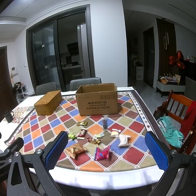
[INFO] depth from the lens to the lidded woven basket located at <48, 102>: 60cm
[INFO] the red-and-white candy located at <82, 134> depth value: 41cm
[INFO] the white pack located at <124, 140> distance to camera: 33cm
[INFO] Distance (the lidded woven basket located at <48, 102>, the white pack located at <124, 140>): 55cm
